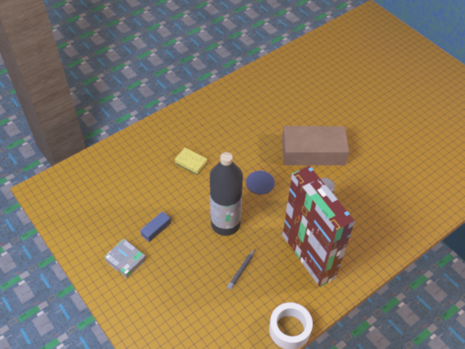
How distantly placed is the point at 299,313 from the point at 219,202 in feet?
1.167

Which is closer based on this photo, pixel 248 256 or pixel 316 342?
pixel 248 256

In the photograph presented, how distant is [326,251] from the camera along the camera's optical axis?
1474 mm

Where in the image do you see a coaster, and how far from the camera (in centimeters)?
(260, 182), 181.4 centimeters

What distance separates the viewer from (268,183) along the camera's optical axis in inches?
71.39

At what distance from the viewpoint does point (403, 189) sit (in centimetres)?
181.2

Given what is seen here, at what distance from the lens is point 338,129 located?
1.864 m

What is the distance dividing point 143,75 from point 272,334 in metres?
2.230

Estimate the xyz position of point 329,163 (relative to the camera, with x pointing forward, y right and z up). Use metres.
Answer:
(1.854, 0.305, 0.035)

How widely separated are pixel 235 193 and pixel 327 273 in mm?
323

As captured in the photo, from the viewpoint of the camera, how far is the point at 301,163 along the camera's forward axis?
6.089ft

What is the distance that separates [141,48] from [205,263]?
2.196m

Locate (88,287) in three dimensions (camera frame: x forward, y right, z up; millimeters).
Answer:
(1601, -391, -307)

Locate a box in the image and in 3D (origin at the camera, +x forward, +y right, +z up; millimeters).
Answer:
(314, 145), at (1824, 255, 89)

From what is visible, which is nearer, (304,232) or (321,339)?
(304,232)

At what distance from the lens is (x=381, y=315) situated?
100.19 inches

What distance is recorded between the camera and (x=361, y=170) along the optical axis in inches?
72.98

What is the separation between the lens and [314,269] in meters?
1.594

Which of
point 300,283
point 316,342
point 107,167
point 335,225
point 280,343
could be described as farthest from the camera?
point 316,342
